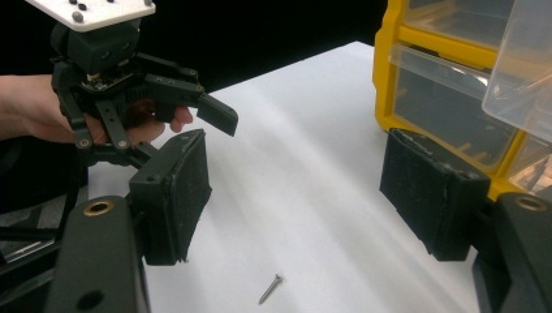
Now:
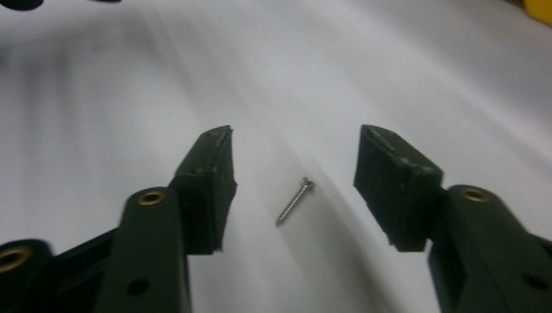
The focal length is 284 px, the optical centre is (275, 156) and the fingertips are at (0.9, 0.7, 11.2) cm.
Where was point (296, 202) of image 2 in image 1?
[270, 290]
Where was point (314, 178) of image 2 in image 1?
[283, 273]
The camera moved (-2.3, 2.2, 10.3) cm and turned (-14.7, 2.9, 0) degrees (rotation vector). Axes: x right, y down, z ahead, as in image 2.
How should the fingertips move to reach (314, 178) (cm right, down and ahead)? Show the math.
In image 1: (283, 273)
Lens distortion: small
Without the rotation = (283, 273) rotated by (14.7, -2.9, 0) degrees = (268, 194)
Shift in x = 268 - 314 = -46 px
Pixels from centre = 268 - 275 = -7 px
Depth = (focal length × move right - pixels from centre × move ahead) / shift = (284 × (-2.3) - (-7) × 10.3) / (-46) = (-653.2 - (-72.1)) / (-46) = -581.1 / (-46) = 12.6 cm
Right of the camera = (x - centre x) × depth / focal length = (314 - 275) × 12.6 / 284 = 1.7 cm
Down from the camera = (y - centre y) × depth / focal length = (178 - 156) × 12.6 / 284 = 1.0 cm
From the fingertips = (right, down, depth) - fingertips = (1.7, 1.0, 12.6) - (0.9, 0.7, 11.2) = (0.8, 0.3, 1.4) cm
Between the fingers? maybe
